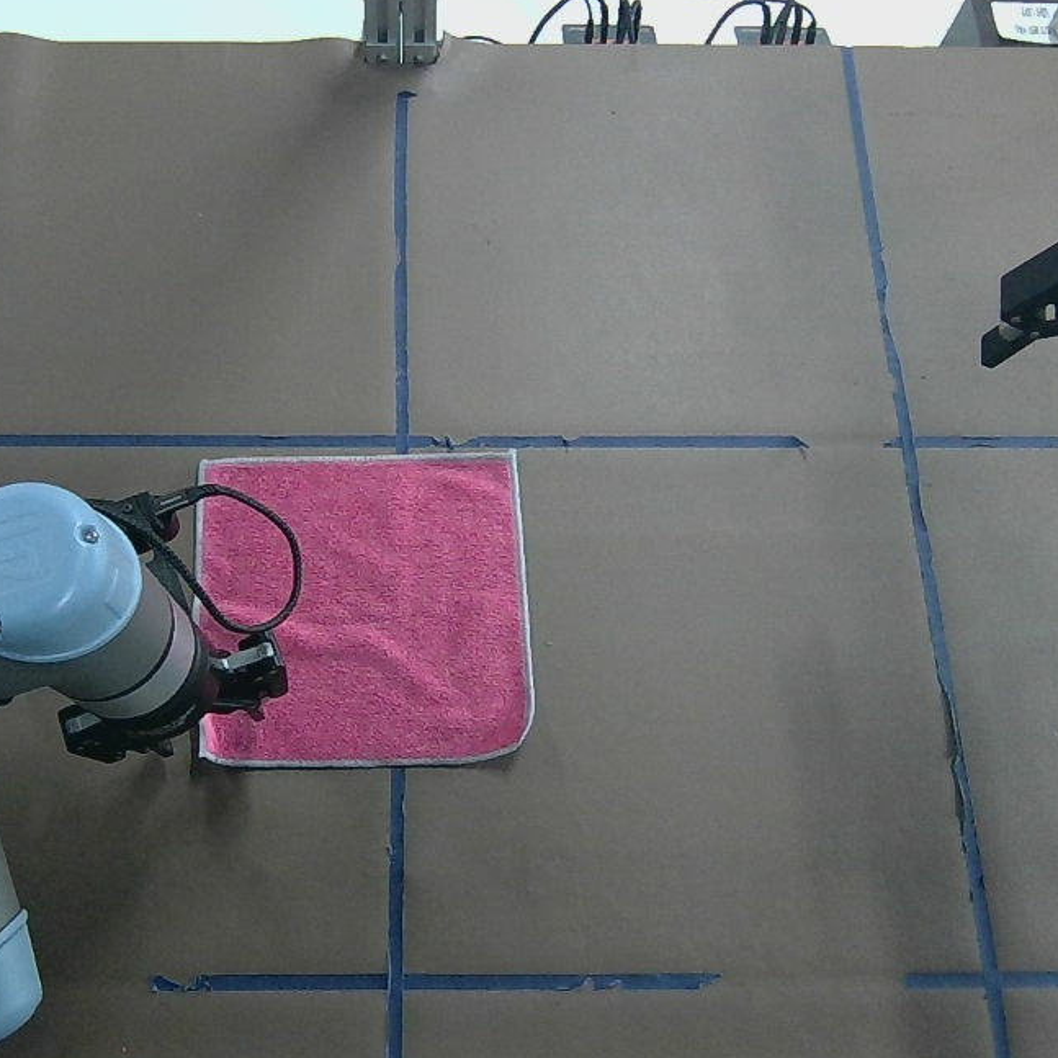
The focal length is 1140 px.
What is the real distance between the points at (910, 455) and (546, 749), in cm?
37.3
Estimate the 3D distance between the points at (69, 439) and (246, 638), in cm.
29.1
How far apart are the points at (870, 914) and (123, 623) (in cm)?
54.7
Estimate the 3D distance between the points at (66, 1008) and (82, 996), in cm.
1.2
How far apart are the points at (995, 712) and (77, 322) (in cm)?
76.6
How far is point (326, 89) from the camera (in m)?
1.021
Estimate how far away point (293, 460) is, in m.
0.888
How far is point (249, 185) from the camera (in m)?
0.983
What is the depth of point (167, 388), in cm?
91.1
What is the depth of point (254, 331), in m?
0.931
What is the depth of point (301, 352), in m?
0.927
